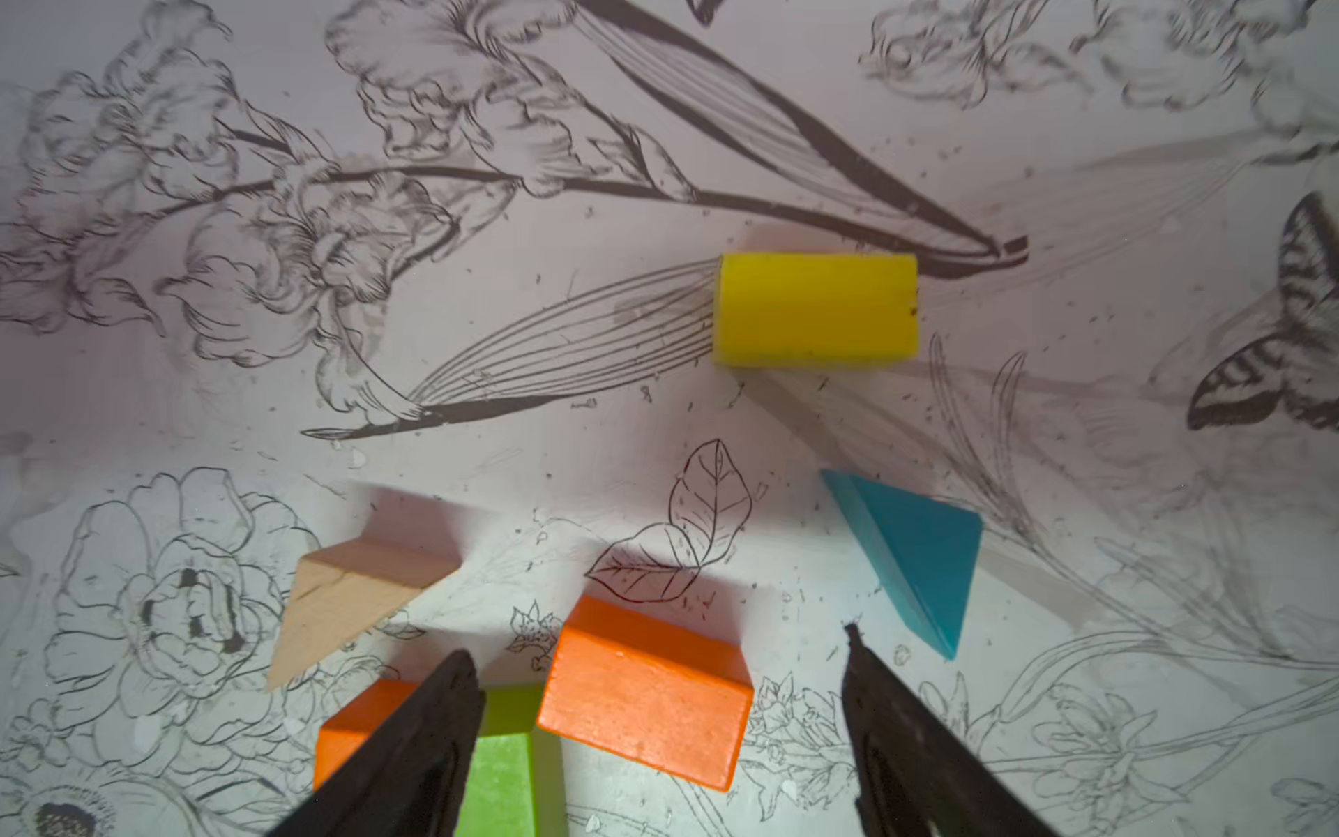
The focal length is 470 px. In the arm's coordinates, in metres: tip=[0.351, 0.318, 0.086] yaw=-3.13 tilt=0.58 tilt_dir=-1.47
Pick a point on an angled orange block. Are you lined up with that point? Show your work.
Angled orange block: pixel (645, 707)
Where the gripper would land: (672, 586)
Gap right in the image ≈ -0.007 m
Gap up in the image ≈ -0.026 m
Image right, in the arm's axes = (cos(yaw), sin(yaw)) = (cos(-3.13), sin(-3.13)) = (-1.000, -0.012)
Image up, in the arm's axes = (-sin(yaw), cos(yaw)) = (0.012, -1.000)
Move = gap right · image right + gap up · image up = -0.007 · (-1.000, -0.012) + (-0.026) · (0.012, -1.000) = (0.007, 0.026) m
New position = tip + move = (0.351, 0.318) + (0.007, 0.026) = (0.358, 0.344) m
Distance to move = √(0.007² + 0.026²) = 0.027 m
Lined up (within 0.02 m)? 0.027 ≥ 0.02, so no
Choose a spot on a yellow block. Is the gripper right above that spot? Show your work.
Yellow block: pixel (818, 310)
Where the gripper would land: (672, 586)
Gap right in the image ≈ 0.046 m
Gap up in the image ≈ 0.084 m
Image right, in the arm's axes = (cos(yaw), sin(yaw)) = (cos(-3.13), sin(-3.13)) = (-1.000, -0.012)
Image up, in the arm's axes = (-sin(yaw), cos(yaw)) = (0.012, -1.000)
Move = gap right · image right + gap up · image up = 0.046 · (-1.000, -0.012) + 0.084 · (0.012, -1.000) = (-0.045, -0.085) m
New position = tip + move = (0.351, 0.318) + (-0.045, -0.085) = (0.306, 0.233) m
Distance to move = √((-0.045)² + (-0.085)²) = 0.096 m
Lined up (within 0.02 m)? 0.096 ≥ 0.02, so no
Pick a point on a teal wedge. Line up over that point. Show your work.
Teal wedge: pixel (913, 554)
Where the gripper would land: (672, 586)
Gap right in the image ≈ 0.072 m
Gap up in the image ≈ 0.016 m
Image right, in the arm's axes = (cos(yaw), sin(yaw)) = (cos(-3.13), sin(-3.13)) = (-1.000, -0.012)
Image up, in the arm's axes = (-sin(yaw), cos(yaw)) = (0.012, -1.000)
Move = gap right · image right + gap up · image up = 0.072 · (-1.000, -0.012) + 0.016 · (0.012, -1.000) = (-0.072, -0.017) m
New position = tip + move = (0.351, 0.318) + (-0.072, -0.017) = (0.279, 0.301) m
Distance to move = √((-0.072)² + (-0.017)²) = 0.074 m
Lined up to begin with (within 0.02 m)? 0.074 ≥ 0.02, so no
